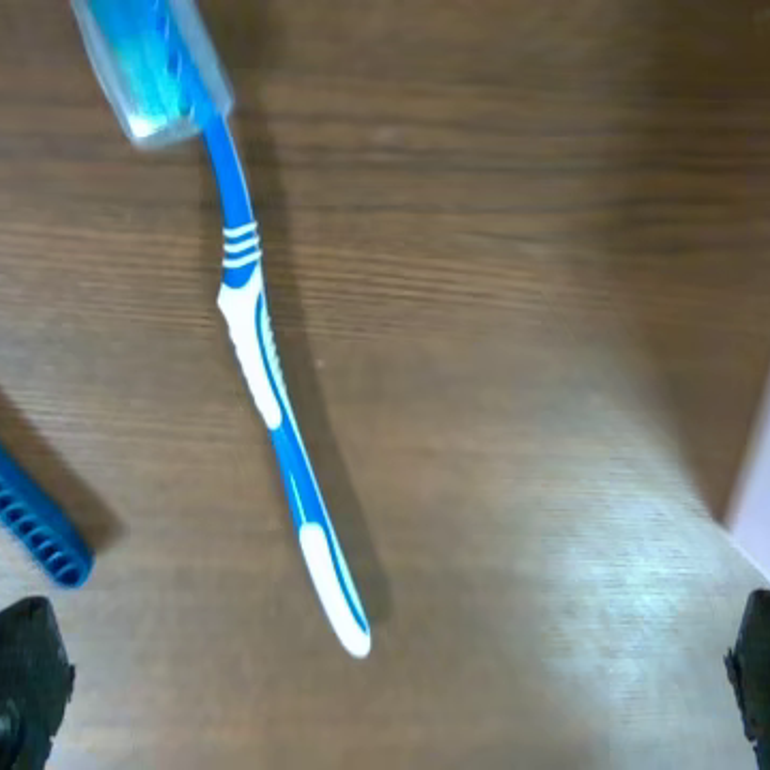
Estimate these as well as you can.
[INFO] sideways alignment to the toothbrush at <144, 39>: left 54 millimetres
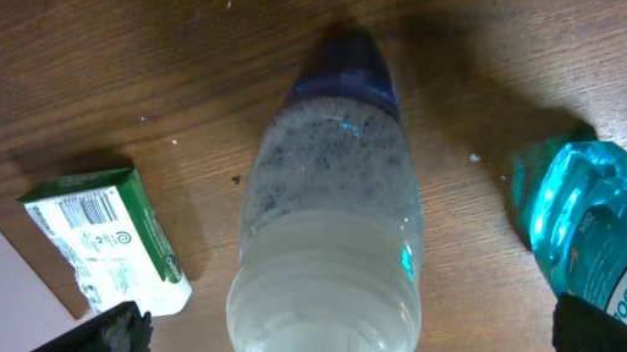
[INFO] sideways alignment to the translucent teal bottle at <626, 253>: right 101 millimetres
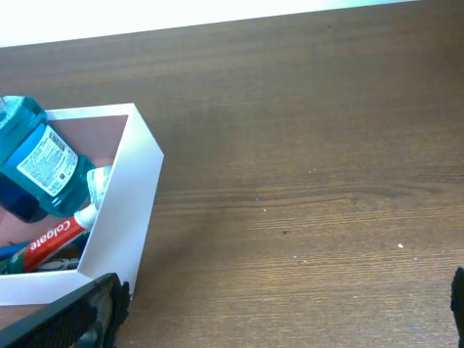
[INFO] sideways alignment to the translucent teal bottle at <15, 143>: left 252 millimetres
